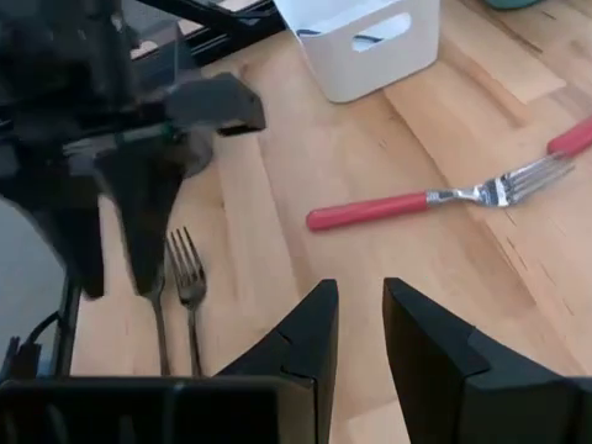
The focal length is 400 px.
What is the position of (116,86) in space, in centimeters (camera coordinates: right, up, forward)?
(-8.7, 6.6, 20.1)

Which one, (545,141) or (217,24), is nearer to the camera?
(545,141)

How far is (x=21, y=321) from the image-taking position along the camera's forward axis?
5.434ft

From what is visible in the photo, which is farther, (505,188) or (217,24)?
(217,24)

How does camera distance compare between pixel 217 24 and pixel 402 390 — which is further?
pixel 217 24

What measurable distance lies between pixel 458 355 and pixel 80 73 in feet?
0.651

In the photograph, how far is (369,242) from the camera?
0.302 meters

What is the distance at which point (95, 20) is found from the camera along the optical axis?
19.8 centimetres

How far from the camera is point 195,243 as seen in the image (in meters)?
0.367

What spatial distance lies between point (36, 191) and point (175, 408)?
8.49 inches

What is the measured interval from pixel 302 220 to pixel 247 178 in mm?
88

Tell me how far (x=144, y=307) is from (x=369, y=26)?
0.309 meters

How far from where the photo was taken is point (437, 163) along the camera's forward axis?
323 mm

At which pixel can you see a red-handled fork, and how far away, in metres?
[440, 197], 0.293 metres

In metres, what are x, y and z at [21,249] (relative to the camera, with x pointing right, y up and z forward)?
(-1.278, -0.130, 1.959)

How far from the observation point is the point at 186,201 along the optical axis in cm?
40.7

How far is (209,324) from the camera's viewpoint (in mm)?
309

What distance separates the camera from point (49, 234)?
8.41 inches
